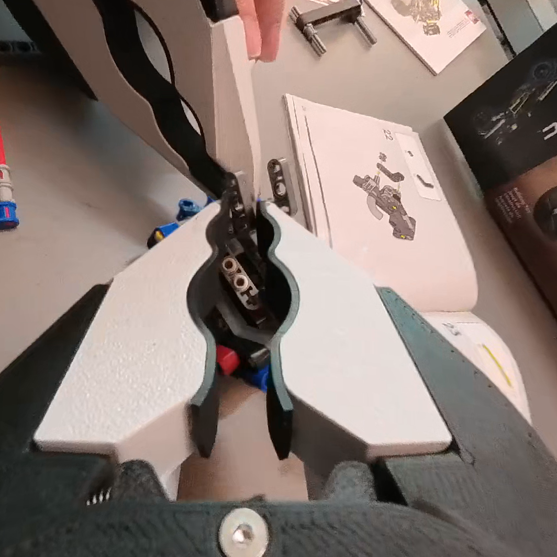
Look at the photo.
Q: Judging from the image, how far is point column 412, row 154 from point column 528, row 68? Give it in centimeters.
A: Roughly 8 cm in a straight line.
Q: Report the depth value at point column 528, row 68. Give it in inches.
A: About 10 in from the camera.
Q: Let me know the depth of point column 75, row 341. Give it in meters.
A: It's 0.08 m away.
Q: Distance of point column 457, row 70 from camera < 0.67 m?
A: Yes
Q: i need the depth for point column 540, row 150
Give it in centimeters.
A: Maybe 27 cm.
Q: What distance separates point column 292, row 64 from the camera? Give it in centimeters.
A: That's 26 cm.
